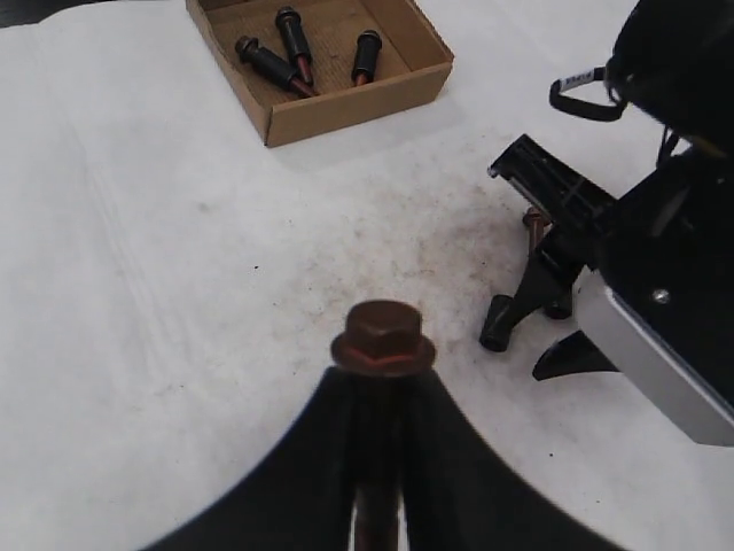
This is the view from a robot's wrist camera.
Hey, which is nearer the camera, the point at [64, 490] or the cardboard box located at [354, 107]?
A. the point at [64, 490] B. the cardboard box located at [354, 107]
A. the point at [64, 490]
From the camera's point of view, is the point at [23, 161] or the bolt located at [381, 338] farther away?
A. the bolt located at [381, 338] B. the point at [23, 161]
B. the point at [23, 161]
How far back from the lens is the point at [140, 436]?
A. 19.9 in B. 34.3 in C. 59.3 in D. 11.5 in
D. 11.5 in
